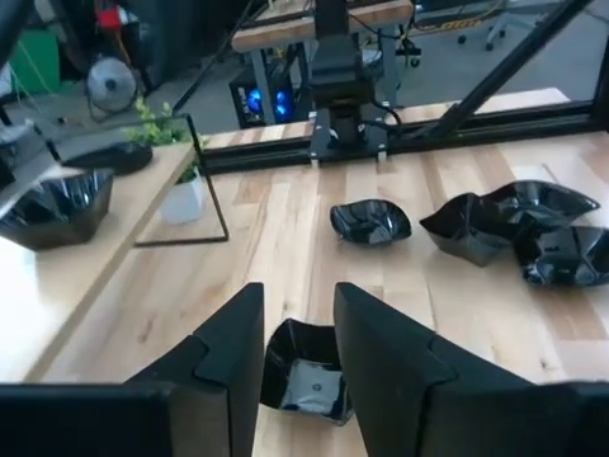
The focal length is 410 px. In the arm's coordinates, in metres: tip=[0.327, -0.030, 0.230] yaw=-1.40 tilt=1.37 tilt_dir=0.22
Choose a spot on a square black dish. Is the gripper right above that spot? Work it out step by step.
Square black dish: pixel (572, 255)
Spot straight below the gripper: below the picture
Gap right in the picture ≈ 0.232 m
Gap up in the picture ≈ 0.228 m
Picture right, in the arm's axes = (cos(yaw), sin(yaw)) = (cos(-1.40), sin(-1.40)) = (0.170, -0.985)
Picture up, in the arm's axes = (-sin(yaw), cos(yaw)) = (0.985, 0.170)
Move = gap right × picture right + gap up × picture up = 0.232 × (0.170, -0.985) + 0.228 × (0.985, 0.170) = (0.264, -0.190) m
New position = tip + move = (0.327, -0.030) + (0.264, -0.190) = (0.591, -0.220) m
Distance to move = √(0.264² + (-0.190)²) = 0.325 m
Lined up (within 0.02 m)? 0.325 ≥ 0.02, so no
